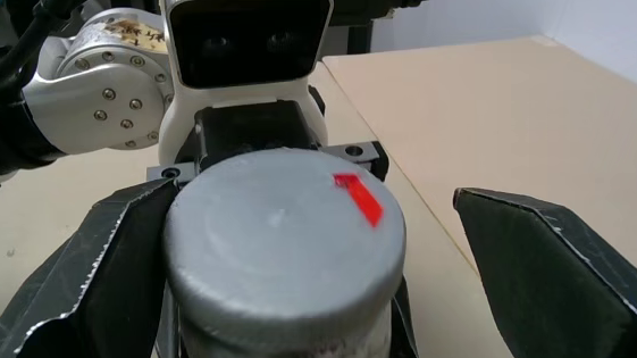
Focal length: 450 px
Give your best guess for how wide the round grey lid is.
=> 1.7in
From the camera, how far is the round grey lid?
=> 3.3in
